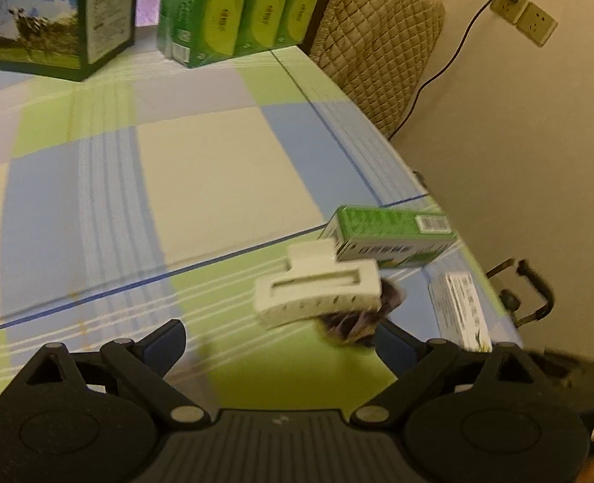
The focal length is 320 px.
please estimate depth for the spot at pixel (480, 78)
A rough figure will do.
63 cm
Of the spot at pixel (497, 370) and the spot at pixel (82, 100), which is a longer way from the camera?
the spot at pixel (82, 100)
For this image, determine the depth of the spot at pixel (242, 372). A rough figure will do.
20 cm
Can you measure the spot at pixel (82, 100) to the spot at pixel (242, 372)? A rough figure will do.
34 cm
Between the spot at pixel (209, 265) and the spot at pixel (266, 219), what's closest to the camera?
the spot at pixel (209, 265)
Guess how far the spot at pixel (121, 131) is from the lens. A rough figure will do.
27 cm
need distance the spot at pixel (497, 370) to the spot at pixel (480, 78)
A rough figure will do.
84 cm
